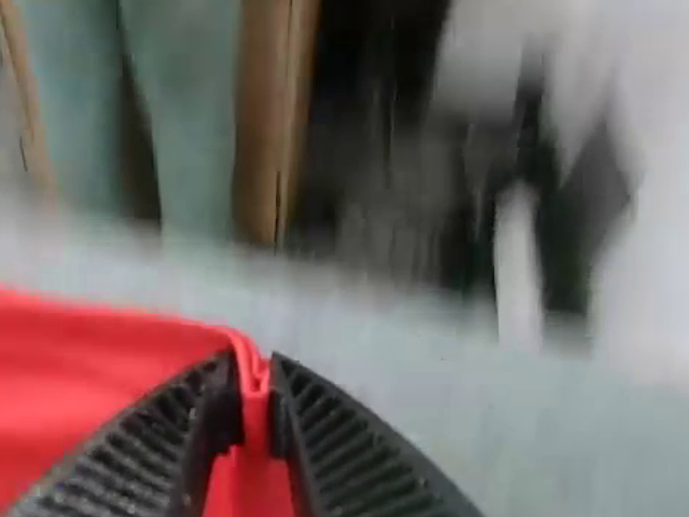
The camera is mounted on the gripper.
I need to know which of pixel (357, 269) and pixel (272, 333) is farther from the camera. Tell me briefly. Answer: It's pixel (357, 269).
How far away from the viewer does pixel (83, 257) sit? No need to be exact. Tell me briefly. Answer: I'd estimate 47 cm.
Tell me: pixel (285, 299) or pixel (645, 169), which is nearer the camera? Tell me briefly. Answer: Pixel (285, 299) is closer to the camera.
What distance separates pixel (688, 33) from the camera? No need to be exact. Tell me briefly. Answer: Roughly 106 cm.
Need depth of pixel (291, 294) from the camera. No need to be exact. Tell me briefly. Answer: I'd say 47 cm.
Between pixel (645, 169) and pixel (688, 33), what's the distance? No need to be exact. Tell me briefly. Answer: 21 cm or so.
